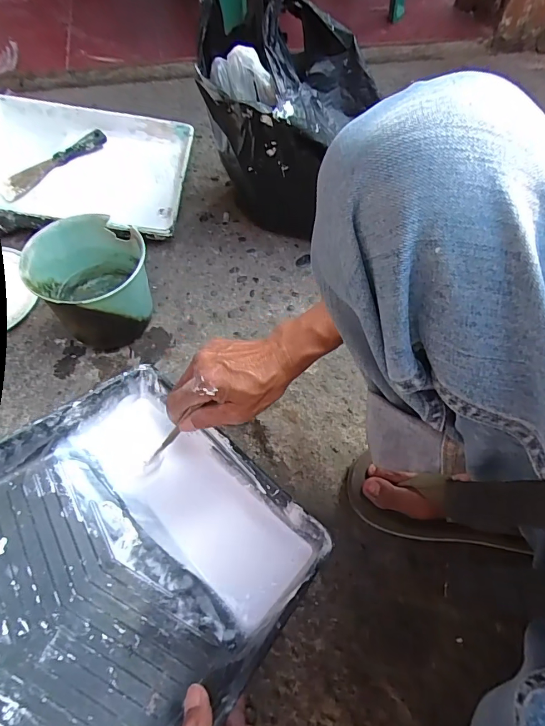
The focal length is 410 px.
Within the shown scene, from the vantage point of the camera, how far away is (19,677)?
0.291m

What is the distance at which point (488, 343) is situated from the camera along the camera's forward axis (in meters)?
0.179

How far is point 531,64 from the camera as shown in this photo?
1.049 meters

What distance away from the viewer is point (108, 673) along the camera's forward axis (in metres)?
0.308

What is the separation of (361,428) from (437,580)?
0.181 metres

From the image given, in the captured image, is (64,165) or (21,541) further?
(64,165)

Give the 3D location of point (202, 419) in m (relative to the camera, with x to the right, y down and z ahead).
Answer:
(-0.062, 0.051, 0.368)

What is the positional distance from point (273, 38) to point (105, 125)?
44.3 centimetres

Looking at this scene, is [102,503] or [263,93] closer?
[102,503]

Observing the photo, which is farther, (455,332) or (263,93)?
(263,93)

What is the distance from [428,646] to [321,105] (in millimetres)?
656

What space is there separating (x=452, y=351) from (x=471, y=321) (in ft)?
0.057

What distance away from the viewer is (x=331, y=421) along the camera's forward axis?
1.727 feet

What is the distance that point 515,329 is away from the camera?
17.5 centimetres

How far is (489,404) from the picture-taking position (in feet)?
0.658

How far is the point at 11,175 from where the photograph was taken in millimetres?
728

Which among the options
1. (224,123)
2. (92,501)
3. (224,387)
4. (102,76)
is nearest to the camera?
(224,387)

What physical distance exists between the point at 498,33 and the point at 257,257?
937 mm

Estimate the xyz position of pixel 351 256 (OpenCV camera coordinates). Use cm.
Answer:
(3.6, -4.8, 18.5)

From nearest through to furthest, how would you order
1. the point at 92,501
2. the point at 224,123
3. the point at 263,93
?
the point at 92,501 < the point at 263,93 < the point at 224,123

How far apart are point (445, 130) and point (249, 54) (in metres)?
0.387

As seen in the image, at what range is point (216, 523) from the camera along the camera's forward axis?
419 millimetres

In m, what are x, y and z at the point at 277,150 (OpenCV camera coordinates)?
(0.006, -0.274, 0.531)
